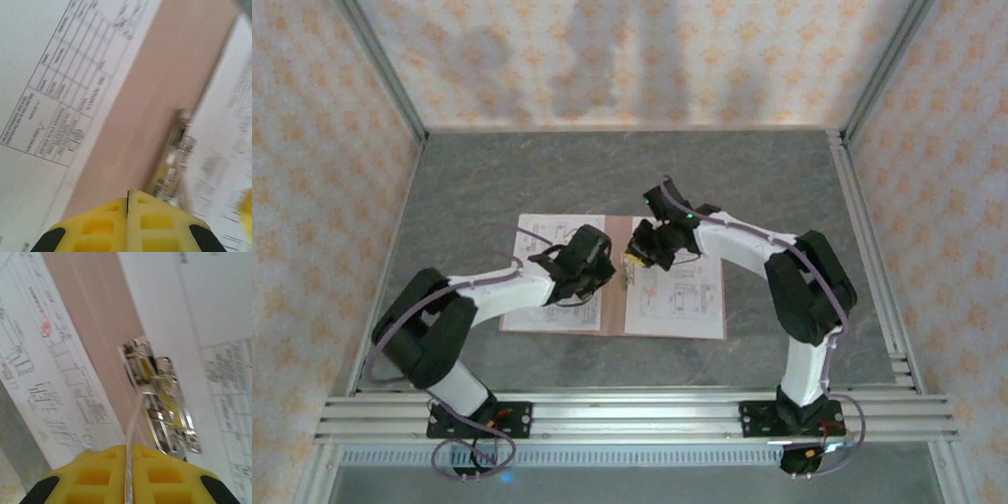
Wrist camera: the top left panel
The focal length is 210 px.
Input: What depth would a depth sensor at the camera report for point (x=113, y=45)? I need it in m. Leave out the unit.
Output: 0.115
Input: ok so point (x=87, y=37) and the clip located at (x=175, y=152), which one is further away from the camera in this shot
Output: clip located at (x=175, y=152)
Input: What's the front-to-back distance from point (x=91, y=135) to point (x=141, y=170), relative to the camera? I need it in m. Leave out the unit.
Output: 0.021
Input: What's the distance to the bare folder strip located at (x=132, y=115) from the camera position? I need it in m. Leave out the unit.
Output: 0.126
